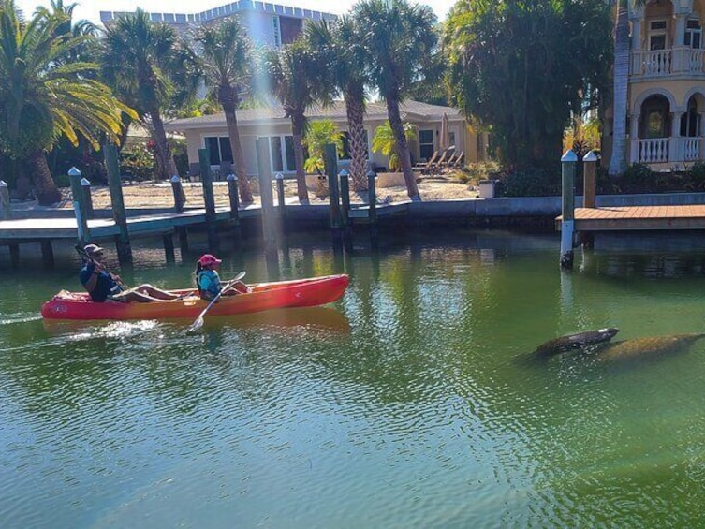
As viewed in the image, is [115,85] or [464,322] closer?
[464,322]

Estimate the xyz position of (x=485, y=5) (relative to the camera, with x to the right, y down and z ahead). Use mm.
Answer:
(4372, -8528, 21506)

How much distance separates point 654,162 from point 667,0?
216 inches

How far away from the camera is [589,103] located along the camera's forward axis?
22.8 m

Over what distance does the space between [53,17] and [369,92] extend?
12.5 meters

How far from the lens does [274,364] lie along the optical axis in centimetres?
993

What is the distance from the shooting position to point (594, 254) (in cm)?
1697

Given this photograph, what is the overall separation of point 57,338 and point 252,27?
58.2 metres

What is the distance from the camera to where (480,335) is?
10.8m

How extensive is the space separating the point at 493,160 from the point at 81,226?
50.3 feet

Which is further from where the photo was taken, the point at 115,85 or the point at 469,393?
the point at 115,85

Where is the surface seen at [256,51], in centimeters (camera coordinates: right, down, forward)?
(-340, -752, 2301)

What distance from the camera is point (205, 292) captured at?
11.9 metres

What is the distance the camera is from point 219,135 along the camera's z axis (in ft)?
106

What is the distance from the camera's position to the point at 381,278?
1566 cm

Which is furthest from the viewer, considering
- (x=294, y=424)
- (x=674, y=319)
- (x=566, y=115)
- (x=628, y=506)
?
(x=566, y=115)

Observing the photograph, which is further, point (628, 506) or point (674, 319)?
point (674, 319)

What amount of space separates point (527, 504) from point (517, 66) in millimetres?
17802

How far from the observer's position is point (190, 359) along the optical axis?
10378 mm

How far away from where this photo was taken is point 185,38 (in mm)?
24032

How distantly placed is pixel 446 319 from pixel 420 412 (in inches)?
156

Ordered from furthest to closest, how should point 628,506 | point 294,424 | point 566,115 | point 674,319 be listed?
point 566,115 → point 674,319 → point 294,424 → point 628,506

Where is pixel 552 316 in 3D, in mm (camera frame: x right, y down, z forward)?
(3596, 941, 11745)
